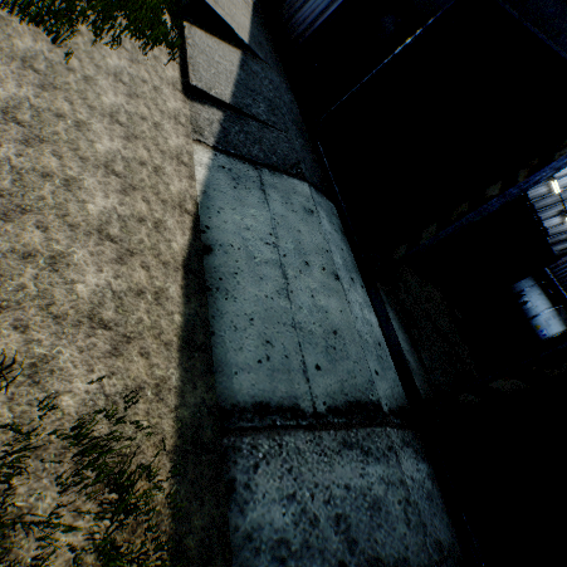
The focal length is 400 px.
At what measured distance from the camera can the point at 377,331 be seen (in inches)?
250

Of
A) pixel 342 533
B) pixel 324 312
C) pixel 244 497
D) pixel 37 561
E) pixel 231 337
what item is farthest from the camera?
pixel 324 312

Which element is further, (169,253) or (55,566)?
(169,253)

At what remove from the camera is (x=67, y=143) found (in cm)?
434

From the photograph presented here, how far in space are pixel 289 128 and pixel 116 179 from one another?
4876 mm

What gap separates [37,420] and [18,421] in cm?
11

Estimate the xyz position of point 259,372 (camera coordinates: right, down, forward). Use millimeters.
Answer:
(-255, 988, 4506)

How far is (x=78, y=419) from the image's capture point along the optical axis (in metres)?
2.93

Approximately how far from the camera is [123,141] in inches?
201

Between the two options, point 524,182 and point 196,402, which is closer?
point 196,402

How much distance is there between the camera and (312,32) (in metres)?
11.2

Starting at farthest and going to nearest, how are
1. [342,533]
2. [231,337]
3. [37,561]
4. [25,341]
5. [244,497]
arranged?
[231,337], [342,533], [244,497], [25,341], [37,561]

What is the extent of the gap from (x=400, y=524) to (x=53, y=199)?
4.78 metres

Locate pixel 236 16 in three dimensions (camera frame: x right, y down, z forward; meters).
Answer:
(-1.16, -6.80, 10.18)

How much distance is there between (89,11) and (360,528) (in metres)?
7.80

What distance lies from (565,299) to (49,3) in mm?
23314

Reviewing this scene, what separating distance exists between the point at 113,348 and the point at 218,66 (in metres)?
6.91

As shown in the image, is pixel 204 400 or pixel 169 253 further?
pixel 169 253

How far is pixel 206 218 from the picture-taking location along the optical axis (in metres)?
5.56

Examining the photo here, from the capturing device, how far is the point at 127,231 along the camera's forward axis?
434 centimetres

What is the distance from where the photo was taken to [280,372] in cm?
465

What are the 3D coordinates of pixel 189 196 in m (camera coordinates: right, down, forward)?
(-1.28, -1.20, 5.57)

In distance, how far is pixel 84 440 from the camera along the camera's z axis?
2959mm
